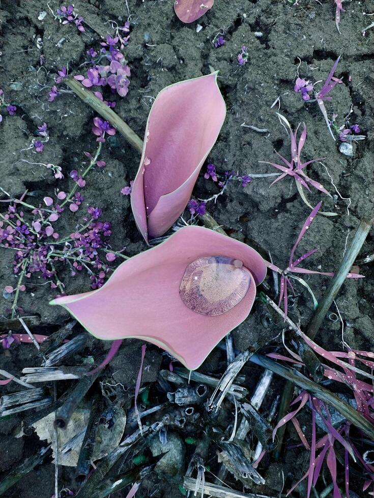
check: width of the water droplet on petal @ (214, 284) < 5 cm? Yes.
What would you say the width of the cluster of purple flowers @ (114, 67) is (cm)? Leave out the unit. 1.6
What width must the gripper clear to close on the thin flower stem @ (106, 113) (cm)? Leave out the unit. 0.4
